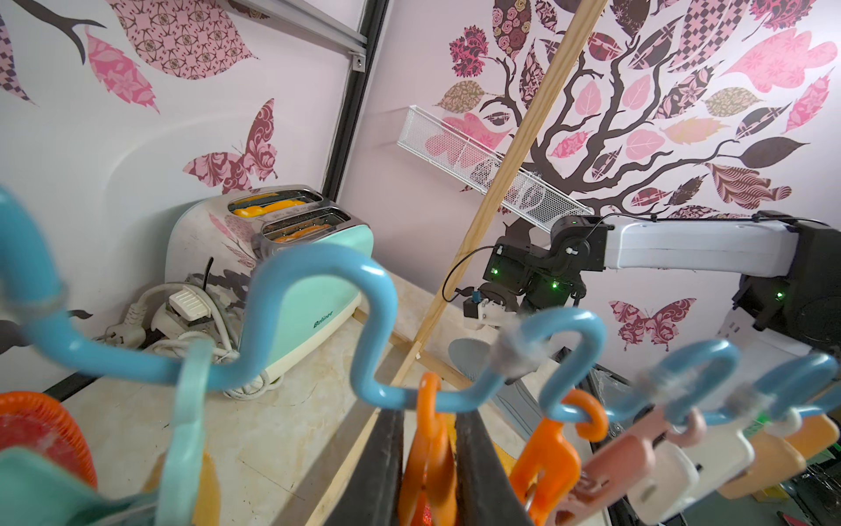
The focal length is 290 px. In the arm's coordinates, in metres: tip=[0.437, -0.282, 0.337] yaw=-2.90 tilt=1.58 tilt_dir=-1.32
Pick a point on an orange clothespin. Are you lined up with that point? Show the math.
Orange clothespin: at (427, 455)
Spot straight below the gripper: (424, 418)
Gap right in the image ≈ -0.002 m
Gap up in the image ≈ -0.017 m
Image right, in the arm's axes = (cos(yaw), sin(yaw)) = (cos(-2.90), sin(-2.90)) = (-0.971, -0.239)
Image up, in the arm's axes = (-sin(yaw), cos(yaw)) = (0.239, -0.971)
Move = gap right × image right + gap up × image up = -0.002 × (-0.971, -0.239) + (-0.017) × (0.239, -0.971) = (-0.002, 0.017) m
Target = tip + move = (0.437, -0.282) + (-0.002, 0.017) = (0.435, -0.265) m
Length of the move = √((-0.002)² + 0.017²) = 0.017 m
Lined up (within 0.02 m)? 0.017 < 0.02, so yes
